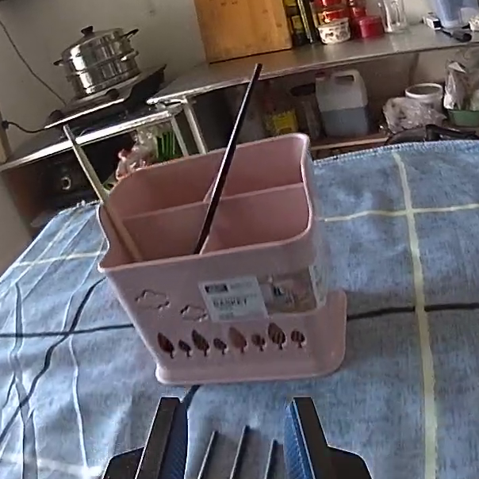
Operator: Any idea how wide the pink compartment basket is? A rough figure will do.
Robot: Approximately 14 centimetres
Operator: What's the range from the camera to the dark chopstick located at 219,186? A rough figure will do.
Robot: Approximately 31 centimetres
